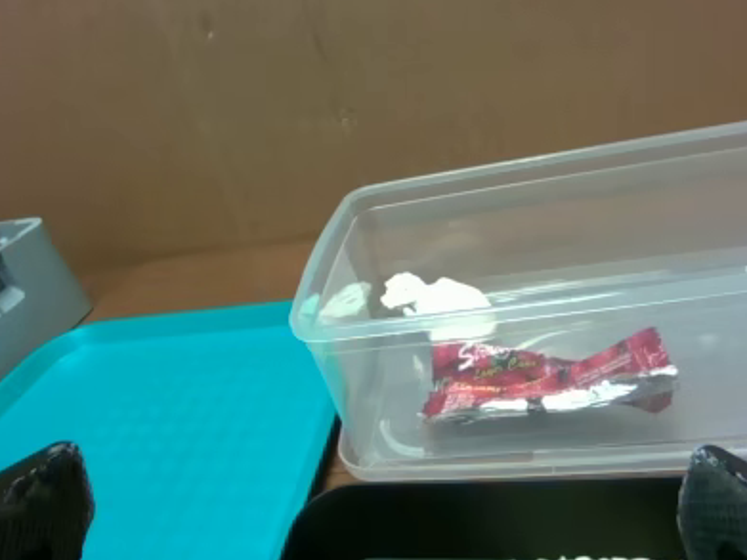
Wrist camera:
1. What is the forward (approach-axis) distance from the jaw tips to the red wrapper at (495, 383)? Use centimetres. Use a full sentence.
The forward distance from the fingertips along the gripper's pointing direction to the red wrapper at (495, 383) is 19.1 centimetres.
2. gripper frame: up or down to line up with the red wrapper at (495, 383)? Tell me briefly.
The gripper should go down.
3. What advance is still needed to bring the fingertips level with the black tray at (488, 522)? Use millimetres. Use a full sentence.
The approach depth from the fingertips to the black tray at (488, 522) is about 126 millimetres.
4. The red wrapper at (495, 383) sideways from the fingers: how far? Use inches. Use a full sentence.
To be in line with the red wrapper at (495, 383), the fingertips should slide 2.2 inches to the right.
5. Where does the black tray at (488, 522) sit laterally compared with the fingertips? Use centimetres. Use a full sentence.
To be in line with the black tray at (488, 522), the fingertips should slide 4.6 centimetres to the right.
